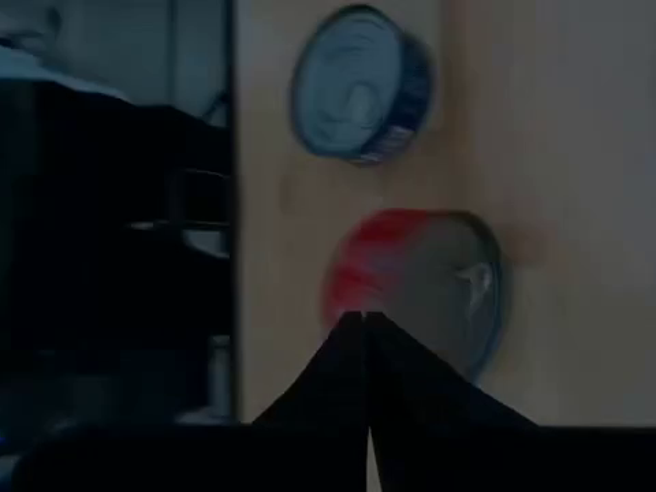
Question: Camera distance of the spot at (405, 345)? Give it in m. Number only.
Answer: 0.082

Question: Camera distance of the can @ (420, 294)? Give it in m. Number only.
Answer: 0.207

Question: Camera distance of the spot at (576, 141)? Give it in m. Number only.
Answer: 0.197

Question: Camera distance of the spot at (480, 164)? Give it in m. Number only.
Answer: 0.228

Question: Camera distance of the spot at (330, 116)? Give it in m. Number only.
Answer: 0.259

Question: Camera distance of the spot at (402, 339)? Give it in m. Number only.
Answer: 0.085

